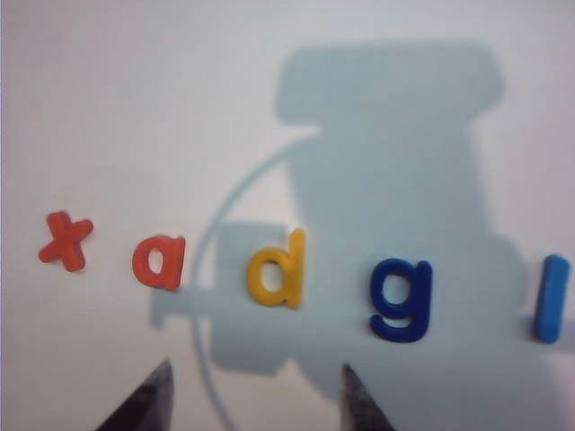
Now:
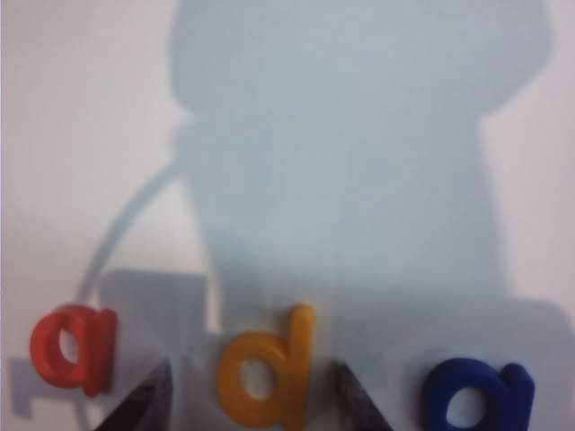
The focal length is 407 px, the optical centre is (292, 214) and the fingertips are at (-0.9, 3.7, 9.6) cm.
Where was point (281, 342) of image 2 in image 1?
[285, 252]
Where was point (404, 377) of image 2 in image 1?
[358, 272]
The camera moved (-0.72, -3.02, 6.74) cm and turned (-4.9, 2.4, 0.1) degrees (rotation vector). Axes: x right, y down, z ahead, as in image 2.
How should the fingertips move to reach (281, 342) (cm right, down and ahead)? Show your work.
Match in image 1: (285, 252)
Lens distortion: small
Without the rotation = (285, 252) rotated by (4.9, -2.4, -0.1) degrees = (268, 217)
Shift in y = 217 - 342 = -125 px
Pixels from centre = 217 - 214 = 3 px
Depth = (focal length * move down - pixels from centre * move ahead) / shift = (407 * (-3.02) - 3 * 6.74) / (-125) = (-1229.14 - 20.22) / (-125) = -1249.36 / (-125) = 10.0 cm
Right of the camera = (x - centre x) * depth / focal length = (281 - 292) * 10.0 / 407 = -0.3 cm
Down from the camera = (y - centre y) * depth / focal length = (342 - 214) * 10.0 / 407 = 3.1 cm
From the fingertips = (right, down, depth) - fingertips = (-0.3, 3.1, 10.0) - (-0.9, 3.7, 9.6) = (0.6, -0.6, 0.4) cm
Between the fingers? maybe
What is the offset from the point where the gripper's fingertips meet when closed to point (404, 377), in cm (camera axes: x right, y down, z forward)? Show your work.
Match in image 1: (358, 272)
Lens distortion: small
Without the rotation = (358, 272) rotated by (4.9, -2.4, -0.1) degrees = (340, 236)
Shift in y = 236 - 377 = -141 px
Pixels from centre = 236 - 214 = 22 px
Depth = (focal length * move down - pixels from centre * move ahead) / shift = (407 * (-3.02) - 22 * 6.74) / (-141) = (-1229.14 - 148.28) / (-141) = -1377.42 / (-141) = 9.8 cm
Right of the camera = (x - centre x) * depth / focal length = (404 - 292) * 9.8 / 407 = 2.7 cm
Down from the camera = (y - centre y) * depth / focal length = (377 - 214) * 9.8 / 407 = 3.9 cm
From the fingertips = (right, down, depth) - fingertips = (2.7, 3.9, 9.8) - (-0.9, 3.7, 9.6) = (3.6, 0.2, 0.2) cm
Between the fingers? maybe
